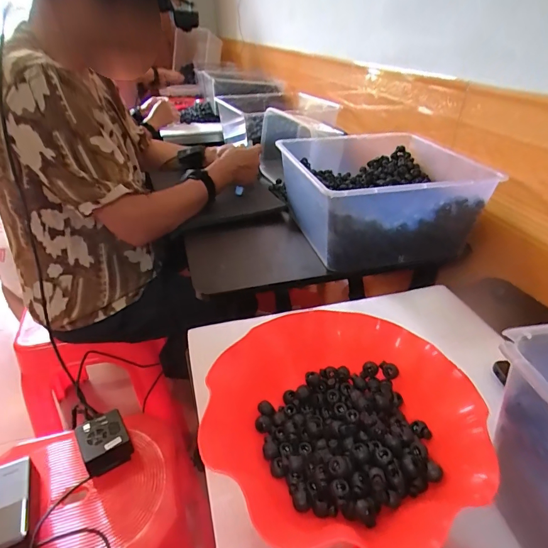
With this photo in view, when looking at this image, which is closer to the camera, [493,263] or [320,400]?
[320,400]

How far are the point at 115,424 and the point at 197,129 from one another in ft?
3.603

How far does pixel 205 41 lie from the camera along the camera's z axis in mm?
2447

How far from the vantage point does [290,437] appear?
0.351m

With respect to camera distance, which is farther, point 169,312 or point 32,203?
point 169,312

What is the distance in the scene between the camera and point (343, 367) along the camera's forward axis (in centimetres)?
40.9

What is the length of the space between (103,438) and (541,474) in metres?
0.629

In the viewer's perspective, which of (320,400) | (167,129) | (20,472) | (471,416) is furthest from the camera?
(167,129)

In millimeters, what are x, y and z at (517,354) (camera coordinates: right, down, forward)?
(165, 54, 262)

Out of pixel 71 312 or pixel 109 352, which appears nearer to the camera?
pixel 71 312

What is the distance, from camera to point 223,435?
31.7 centimetres

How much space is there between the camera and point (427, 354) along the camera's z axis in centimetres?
37.4

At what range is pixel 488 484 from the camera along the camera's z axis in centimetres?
26.8

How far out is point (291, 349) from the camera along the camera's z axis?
40.5cm

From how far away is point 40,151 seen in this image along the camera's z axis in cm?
64.2

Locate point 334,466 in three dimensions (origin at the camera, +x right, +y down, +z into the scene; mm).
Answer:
(49, 154, 310)

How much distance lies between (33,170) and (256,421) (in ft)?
1.946

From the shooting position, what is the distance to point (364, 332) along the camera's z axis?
0.409m

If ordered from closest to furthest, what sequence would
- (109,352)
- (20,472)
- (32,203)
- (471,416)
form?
(471,416) → (20,472) → (32,203) → (109,352)

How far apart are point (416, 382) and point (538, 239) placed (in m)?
0.396

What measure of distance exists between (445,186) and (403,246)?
11.2cm

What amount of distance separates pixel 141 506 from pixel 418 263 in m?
0.601

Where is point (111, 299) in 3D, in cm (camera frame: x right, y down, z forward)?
(-35.3, 5.5, 83.9)
